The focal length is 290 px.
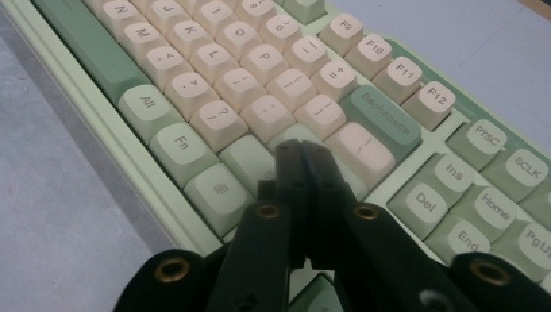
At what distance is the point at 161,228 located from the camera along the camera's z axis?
0.372ft

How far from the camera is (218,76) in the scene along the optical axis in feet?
0.43

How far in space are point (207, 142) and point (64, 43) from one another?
87 millimetres

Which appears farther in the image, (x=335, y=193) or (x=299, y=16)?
(x=299, y=16)

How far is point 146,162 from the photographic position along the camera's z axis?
0.11 m

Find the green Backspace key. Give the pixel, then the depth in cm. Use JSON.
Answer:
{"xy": [382, 118], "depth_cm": 12.6}

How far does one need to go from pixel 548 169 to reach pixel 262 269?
0.488 ft

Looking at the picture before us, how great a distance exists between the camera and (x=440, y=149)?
0.13 m

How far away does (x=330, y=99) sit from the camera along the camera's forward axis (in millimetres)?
130

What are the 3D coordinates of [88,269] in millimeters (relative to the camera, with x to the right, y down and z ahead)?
(-69, 42, 108)

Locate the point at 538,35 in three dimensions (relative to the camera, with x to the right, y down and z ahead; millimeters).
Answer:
(234, -107, 262)

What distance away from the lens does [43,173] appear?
12.2cm

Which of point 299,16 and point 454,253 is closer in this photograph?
point 454,253

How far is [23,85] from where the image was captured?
14.1cm

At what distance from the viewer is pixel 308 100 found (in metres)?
0.13

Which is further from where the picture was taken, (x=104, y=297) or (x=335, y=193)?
(x=104, y=297)

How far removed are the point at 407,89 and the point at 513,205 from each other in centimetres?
6.4

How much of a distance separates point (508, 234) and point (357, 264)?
0.09 metres
